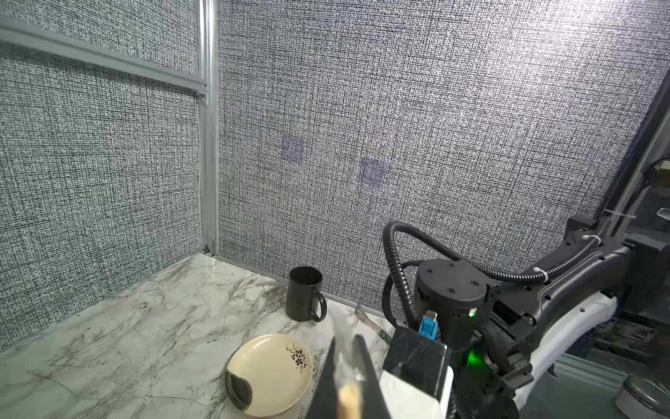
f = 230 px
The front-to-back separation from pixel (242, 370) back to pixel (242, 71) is 23cm.
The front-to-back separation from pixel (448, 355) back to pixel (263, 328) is 40cm.
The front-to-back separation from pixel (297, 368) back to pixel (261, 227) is 30cm.
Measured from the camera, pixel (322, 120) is 61cm away.
